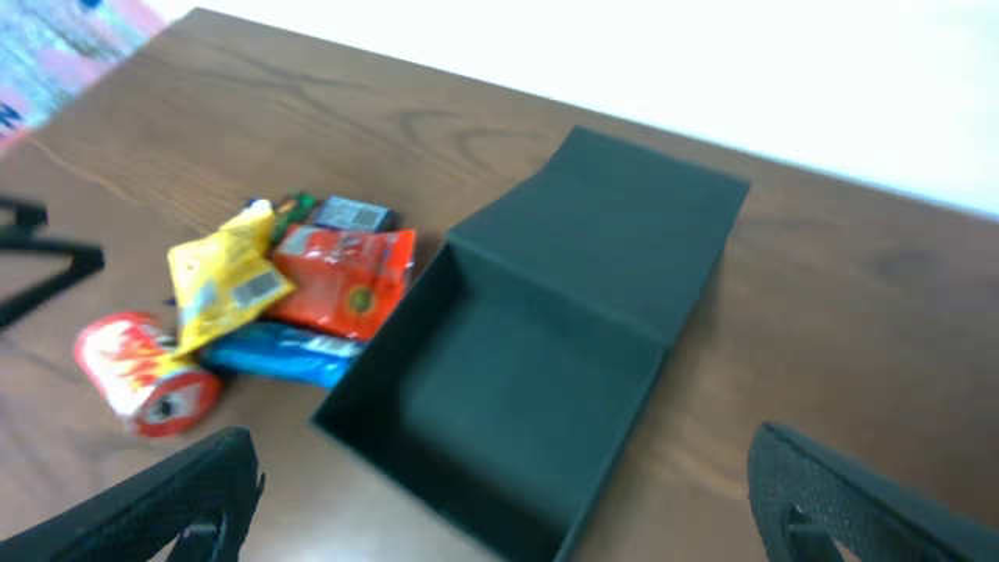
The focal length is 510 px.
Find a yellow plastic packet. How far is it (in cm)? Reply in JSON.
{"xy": [230, 283], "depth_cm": 45.0}
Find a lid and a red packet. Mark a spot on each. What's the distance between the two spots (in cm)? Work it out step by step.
Lid: pixel (609, 228), depth ≈ 46.5 cm
Red packet: pixel (348, 266), depth ≈ 47.2 cm
Offset across the image ≈ 24.3 cm
Depth offset = 47.2 - 46.5 = 0.7 cm
Total distance = √(offset across the image² + depth offset²) = √(24.3² + 0.7²) = 24.3 cm
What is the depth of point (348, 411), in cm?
39.3
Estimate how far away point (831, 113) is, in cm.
47.8
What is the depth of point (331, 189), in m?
0.585
